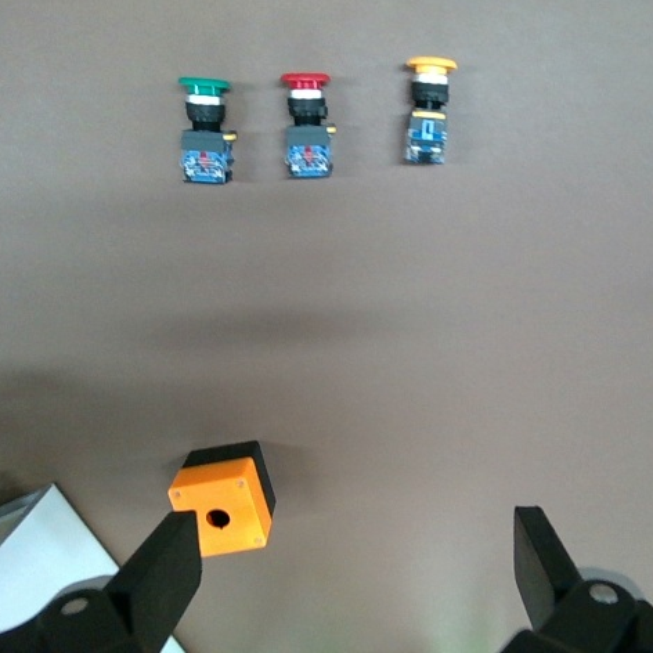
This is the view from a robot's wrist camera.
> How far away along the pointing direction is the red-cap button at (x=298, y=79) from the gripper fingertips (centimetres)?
approx. 26.2 cm
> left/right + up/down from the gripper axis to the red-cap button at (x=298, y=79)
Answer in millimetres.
left: 57 mm, up: 213 mm
